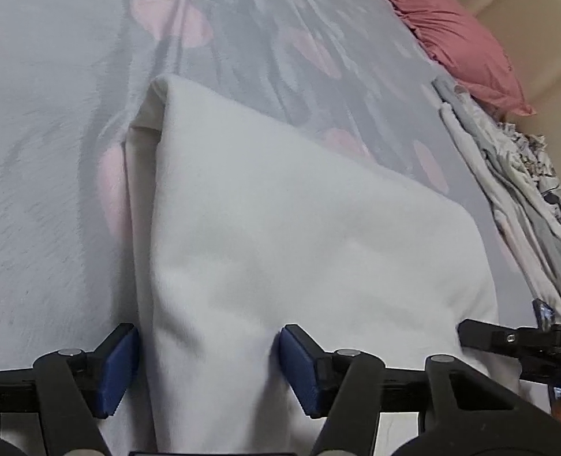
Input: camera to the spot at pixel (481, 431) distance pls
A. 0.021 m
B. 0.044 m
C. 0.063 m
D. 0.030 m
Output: C
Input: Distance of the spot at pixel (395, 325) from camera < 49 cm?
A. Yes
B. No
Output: A
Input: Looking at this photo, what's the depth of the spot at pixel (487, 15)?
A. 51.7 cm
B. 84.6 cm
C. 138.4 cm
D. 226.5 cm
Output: C
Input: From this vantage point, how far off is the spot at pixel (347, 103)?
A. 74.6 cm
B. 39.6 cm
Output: B
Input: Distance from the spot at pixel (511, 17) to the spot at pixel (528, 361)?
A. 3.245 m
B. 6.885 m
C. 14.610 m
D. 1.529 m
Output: D
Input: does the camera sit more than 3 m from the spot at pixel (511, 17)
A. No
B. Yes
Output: A
